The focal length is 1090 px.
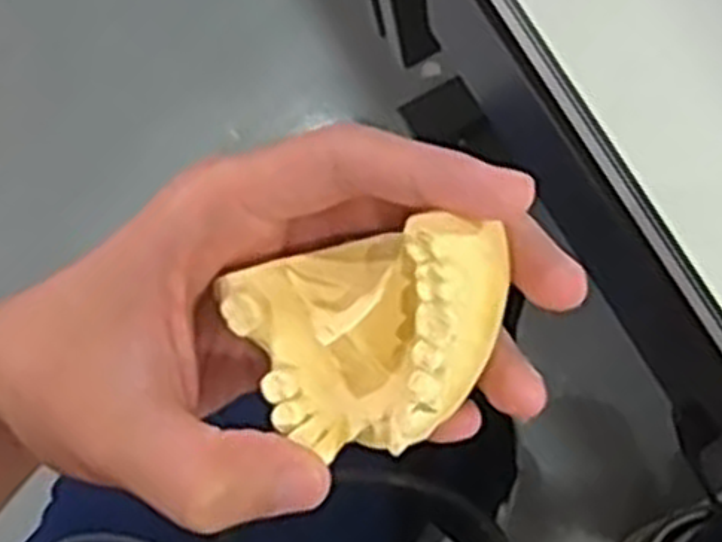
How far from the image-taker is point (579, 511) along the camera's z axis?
3.753 ft

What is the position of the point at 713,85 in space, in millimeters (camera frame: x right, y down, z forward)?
(113, -59, 333)

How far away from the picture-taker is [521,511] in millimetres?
1148

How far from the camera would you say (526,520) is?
1.147 metres

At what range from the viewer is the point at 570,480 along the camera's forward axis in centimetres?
114.6

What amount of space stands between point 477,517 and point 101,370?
16.3cm

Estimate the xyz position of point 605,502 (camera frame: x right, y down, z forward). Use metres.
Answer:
(0.259, 0.241, 1.138)

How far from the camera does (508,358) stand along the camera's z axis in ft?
0.873

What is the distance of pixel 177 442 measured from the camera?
0.253 m

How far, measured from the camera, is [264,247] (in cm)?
27.7

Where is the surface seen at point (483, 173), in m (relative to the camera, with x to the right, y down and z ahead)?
(0.028, -0.022, 0.239)

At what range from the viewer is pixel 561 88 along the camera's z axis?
349 millimetres

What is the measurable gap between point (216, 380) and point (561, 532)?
2.951ft

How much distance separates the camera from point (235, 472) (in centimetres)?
24.8
